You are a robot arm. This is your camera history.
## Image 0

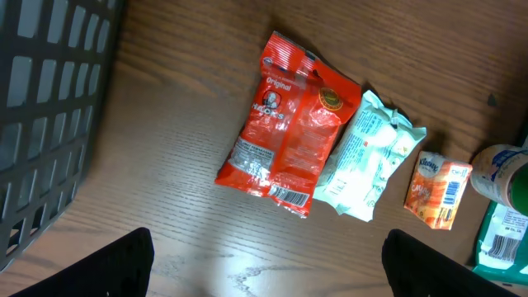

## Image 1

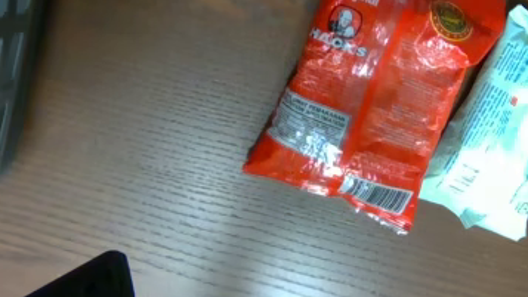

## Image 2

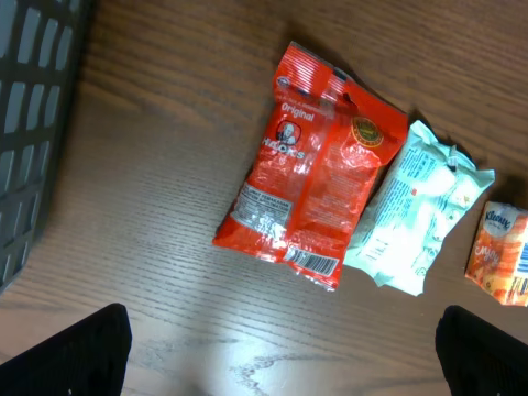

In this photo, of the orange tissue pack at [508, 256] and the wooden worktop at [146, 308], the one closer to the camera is the orange tissue pack.
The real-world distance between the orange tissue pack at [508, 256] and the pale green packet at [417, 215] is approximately 3.0 inches.
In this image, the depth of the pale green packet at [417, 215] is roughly 11.0 inches.
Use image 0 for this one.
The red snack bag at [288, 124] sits 10.4 inches from the camera.
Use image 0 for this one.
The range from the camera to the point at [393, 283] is 3.5 inches.
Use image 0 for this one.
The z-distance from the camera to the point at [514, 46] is 11.7 inches.
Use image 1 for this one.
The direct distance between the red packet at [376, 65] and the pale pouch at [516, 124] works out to 3.7 inches.
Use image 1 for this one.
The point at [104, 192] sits 12.8 inches from the camera.
